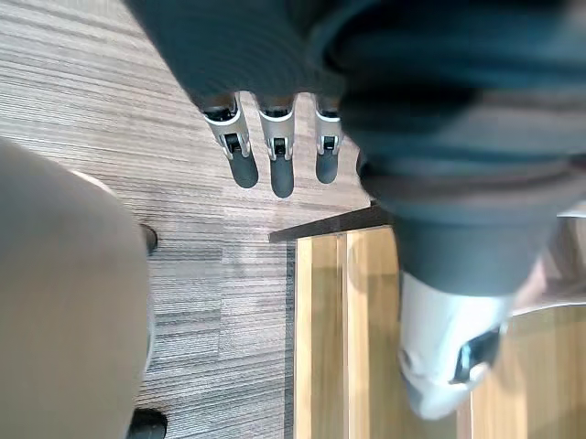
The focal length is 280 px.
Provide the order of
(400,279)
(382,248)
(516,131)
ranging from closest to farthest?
(516,131)
(400,279)
(382,248)

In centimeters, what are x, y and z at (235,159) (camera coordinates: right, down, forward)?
(-3.7, -3.8, 15.8)

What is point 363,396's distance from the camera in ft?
1.131

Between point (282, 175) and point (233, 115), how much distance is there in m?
0.051

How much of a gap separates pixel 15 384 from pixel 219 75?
5.67 inches

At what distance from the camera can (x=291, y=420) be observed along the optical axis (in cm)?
56.8

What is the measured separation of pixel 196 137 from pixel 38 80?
245mm

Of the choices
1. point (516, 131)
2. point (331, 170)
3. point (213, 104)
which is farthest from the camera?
point (331, 170)

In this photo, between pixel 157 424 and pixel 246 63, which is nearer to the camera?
pixel 246 63

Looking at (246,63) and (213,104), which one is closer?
(246,63)

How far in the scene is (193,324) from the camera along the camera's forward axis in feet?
1.661

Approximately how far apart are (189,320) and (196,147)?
0.325 metres

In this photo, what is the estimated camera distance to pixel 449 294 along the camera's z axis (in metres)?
0.060

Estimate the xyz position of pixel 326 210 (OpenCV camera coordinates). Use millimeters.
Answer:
(60, -38, 646)

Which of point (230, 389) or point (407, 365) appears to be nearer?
point (407, 365)

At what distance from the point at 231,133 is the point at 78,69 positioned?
516mm

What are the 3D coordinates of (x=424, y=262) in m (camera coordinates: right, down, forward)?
(0.027, 0.008, 0.061)

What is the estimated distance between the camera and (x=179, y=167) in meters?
0.518

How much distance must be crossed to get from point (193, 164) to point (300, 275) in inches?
11.56

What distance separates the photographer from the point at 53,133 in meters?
0.443

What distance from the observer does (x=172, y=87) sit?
521 millimetres

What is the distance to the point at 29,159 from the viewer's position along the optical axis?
14.0cm

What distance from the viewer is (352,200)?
0.682m
